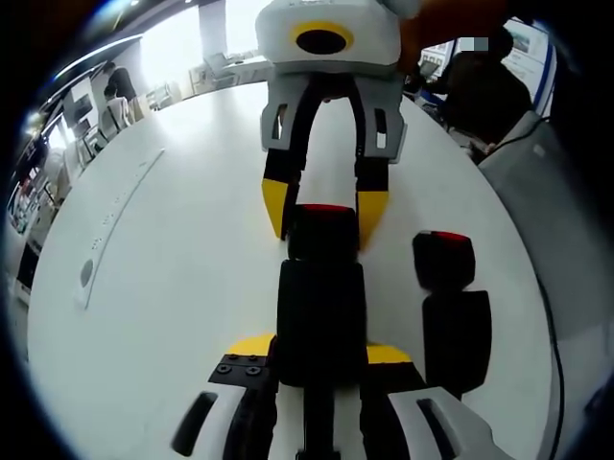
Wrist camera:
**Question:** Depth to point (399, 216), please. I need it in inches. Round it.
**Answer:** Estimated at 7 in.

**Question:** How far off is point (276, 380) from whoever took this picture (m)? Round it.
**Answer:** I'd estimate 0.08 m.

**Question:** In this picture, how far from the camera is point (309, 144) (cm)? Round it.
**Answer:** That's 24 cm.

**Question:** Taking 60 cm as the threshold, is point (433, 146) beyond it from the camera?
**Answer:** Nope.

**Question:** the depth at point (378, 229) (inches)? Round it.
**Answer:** Depth: 7 in.

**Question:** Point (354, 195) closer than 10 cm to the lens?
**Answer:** Nope.

